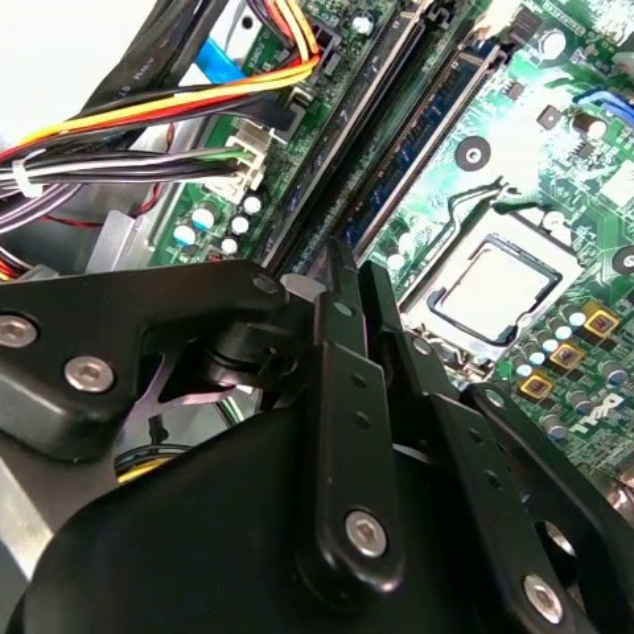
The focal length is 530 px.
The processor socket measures six centimetres across.
